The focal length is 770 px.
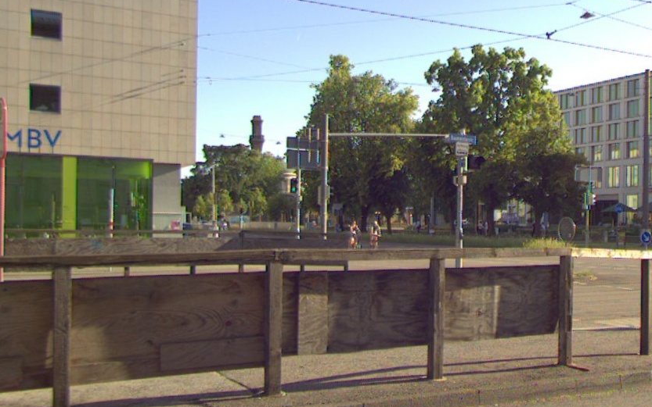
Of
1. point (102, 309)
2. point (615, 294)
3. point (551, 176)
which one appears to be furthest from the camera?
point (551, 176)

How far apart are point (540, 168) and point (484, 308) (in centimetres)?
5473

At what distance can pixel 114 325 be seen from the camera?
17.9 ft

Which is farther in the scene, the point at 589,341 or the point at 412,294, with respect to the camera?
the point at 589,341

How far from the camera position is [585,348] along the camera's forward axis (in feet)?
26.0

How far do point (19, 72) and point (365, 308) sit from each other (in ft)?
115

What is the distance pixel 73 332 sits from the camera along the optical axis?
17.7 ft

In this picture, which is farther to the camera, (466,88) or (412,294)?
(466,88)

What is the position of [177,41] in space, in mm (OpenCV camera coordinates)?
(-7280, -7854, 40254)

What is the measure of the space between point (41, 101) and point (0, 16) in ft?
12.9

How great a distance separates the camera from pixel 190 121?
133ft

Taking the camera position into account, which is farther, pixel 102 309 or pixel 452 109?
pixel 452 109

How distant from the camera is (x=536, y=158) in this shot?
5737 cm

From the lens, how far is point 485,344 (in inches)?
316

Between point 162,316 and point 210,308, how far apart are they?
0.34 meters

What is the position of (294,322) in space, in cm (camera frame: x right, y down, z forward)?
(-23, 88, 598)

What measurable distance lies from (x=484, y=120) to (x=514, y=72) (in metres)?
6.05

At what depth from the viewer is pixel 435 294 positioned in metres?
6.38

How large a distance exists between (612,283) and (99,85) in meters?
29.0

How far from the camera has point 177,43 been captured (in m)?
40.3

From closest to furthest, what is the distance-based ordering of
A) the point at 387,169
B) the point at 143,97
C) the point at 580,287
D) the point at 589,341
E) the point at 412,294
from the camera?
the point at 412,294, the point at 589,341, the point at 580,287, the point at 143,97, the point at 387,169

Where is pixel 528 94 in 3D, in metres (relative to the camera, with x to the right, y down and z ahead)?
(16.65, -8.58, 61.55)

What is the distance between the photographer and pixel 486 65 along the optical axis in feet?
213
